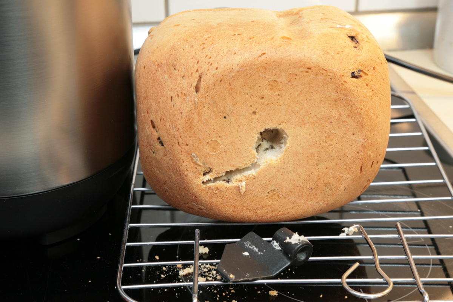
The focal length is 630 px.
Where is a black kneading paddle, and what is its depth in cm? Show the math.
Position in the image: (262, 256)
Edge pixels: (217, 267), (311, 245)
Apparent size = sqrt((311 - 217)**2 + (267 - 245)**2) = 97 px
Real size ~ 6.3 cm
Distance = focal length * real size / apparent size = 630 * 6.3 / 97 = 40.9 cm
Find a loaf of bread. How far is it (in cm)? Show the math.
Position in the image: (262, 111)
Edge pixels: (137, 116), (389, 107)
Apparent size = sqrt((389 - 137)**2 + (116 - 107)**2) = 252 px
Real size ~ 17.1 cm
Distance = focal length * real size / apparent size = 630 * 17.1 / 252 = 42.8 cm
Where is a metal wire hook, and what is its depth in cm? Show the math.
Position in the image: (377, 269)
Edge pixels: (361, 225), (370, 298)
Apparent size = sqrt((370 - 361)**2 + (298 - 225)**2) = 74 px
Real size ~ 4.5 cm
Distance = focal length * real size / apparent size = 630 * 4.5 / 74 = 38.3 cm
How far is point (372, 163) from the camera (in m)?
0.442
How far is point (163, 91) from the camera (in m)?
0.424
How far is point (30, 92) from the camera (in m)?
0.382
